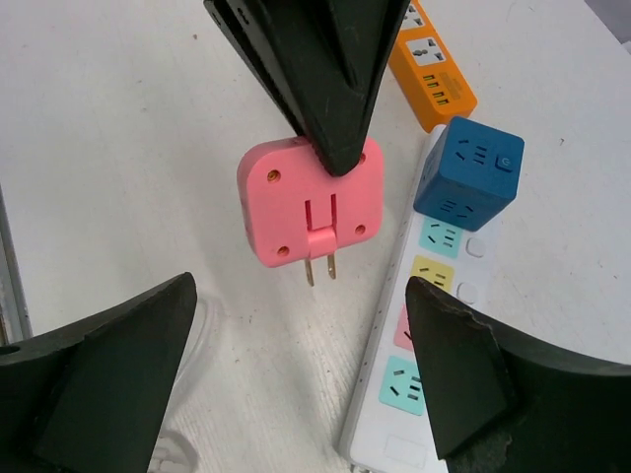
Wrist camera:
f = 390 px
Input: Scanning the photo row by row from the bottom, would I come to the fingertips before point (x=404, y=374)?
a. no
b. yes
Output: a.
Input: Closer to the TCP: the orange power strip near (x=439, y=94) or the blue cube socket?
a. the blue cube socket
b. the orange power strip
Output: a.
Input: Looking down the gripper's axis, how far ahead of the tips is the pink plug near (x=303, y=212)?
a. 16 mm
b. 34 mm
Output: b.
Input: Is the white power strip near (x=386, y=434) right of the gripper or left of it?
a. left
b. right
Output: b.
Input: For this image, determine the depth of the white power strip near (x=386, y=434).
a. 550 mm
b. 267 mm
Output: b.
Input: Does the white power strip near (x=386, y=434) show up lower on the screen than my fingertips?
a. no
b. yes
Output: b.
